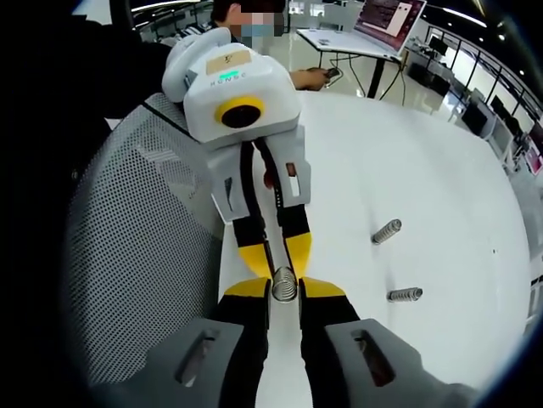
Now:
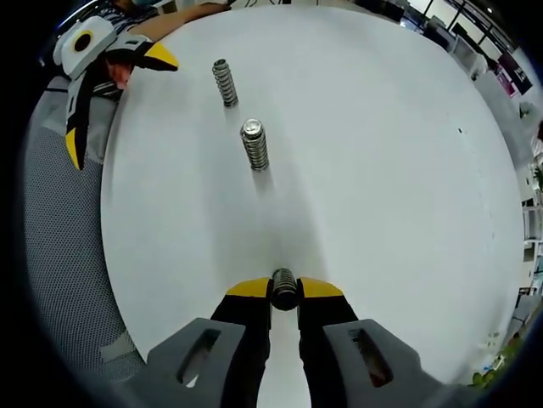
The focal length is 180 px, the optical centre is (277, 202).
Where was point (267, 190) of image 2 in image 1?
[393, 316]
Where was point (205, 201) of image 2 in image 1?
hidden
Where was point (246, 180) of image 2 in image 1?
[383, 308]
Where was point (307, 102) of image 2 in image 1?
[420, 249]
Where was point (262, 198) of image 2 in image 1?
[389, 320]
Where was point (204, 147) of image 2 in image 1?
[358, 278]
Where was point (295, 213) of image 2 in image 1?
[402, 329]
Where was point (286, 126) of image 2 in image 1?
[408, 270]
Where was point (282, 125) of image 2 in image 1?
[406, 269]
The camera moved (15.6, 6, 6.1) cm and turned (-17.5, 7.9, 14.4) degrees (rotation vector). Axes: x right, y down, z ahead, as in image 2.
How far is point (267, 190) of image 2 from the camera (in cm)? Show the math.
Same point in image 1: (393, 316)
Lens distortion: too large to triangulate
Depth by eye ≈ 15.2 cm
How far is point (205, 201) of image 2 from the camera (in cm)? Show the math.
Same point in image 1: hidden, so can't triangulate
Depth by eye ≈ 14.9 cm
